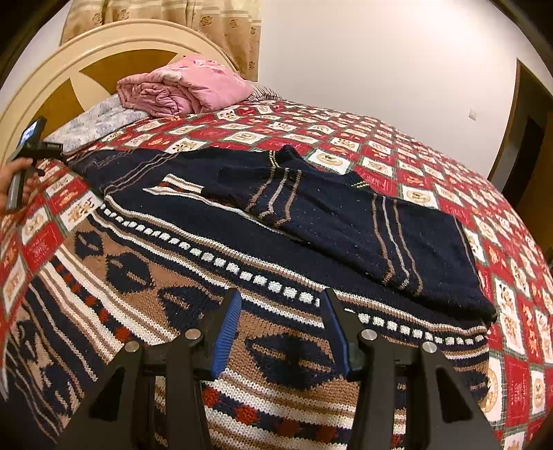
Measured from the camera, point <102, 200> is 0.232 meters away.
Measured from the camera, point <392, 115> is 1.489 meters away.
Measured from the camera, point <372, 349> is 0.063 meters away.
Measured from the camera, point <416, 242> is 0.220 meters away.
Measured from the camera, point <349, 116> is 0.976 meters away.
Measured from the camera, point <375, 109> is 1.513 meters away.
